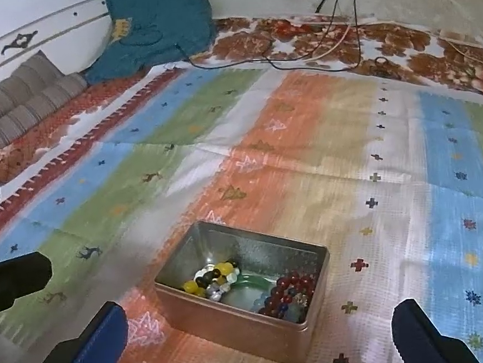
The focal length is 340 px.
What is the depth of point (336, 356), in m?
0.286
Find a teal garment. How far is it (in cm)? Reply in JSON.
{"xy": [165, 13], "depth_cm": 100.0}
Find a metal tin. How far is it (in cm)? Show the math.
Location: (267, 256)
Opposite edges: (223, 345), (255, 232)
Span in pixels = √((255 − 223)² + (345 − 232)²) = 117 px
True span ≈ 11.2 cm
Depth = focal length × true span / span in pixels = 340 × 11.2 / 117 = 32.5 cm
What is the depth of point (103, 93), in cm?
81.1
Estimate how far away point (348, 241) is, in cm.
39.8
